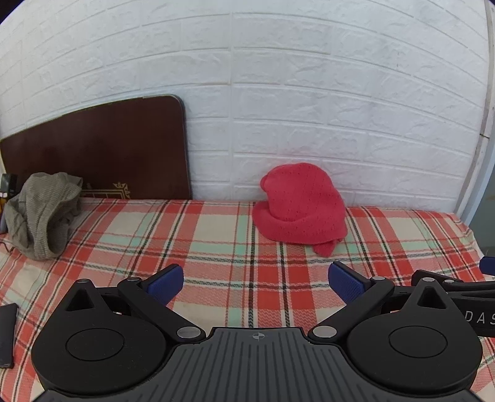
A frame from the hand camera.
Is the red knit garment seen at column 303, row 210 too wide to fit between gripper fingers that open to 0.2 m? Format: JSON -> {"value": false}
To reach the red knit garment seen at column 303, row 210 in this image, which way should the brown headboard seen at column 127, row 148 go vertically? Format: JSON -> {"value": "down"}
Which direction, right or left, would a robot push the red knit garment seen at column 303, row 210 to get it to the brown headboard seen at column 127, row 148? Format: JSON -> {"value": "left"}
